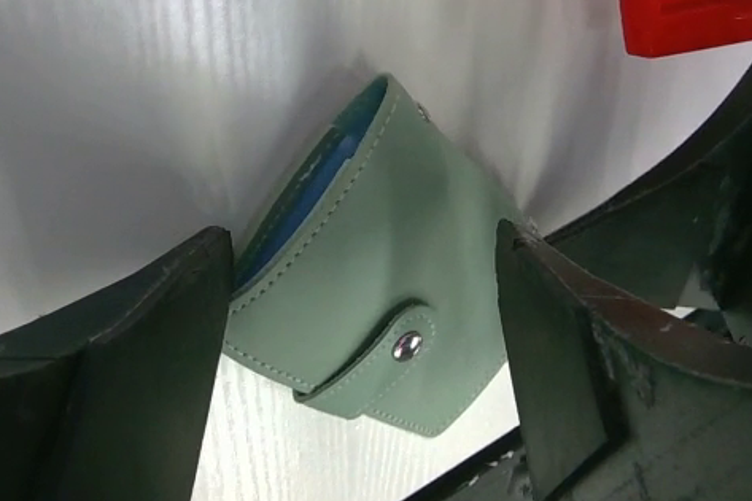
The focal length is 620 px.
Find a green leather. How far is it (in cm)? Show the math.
Location: (388, 258)
Edges: (320, 410), (468, 159)
Apparent span = √((468 − 320)² + (410 − 159)²) = 291 px
True span ≈ 8.1 cm
Distance = focal length × true span ÷ apparent span = 620 × 8.1 ÷ 291 = 17.3 cm
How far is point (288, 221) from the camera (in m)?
0.149
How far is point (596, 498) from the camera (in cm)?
8.4
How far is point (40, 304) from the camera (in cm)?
12.8
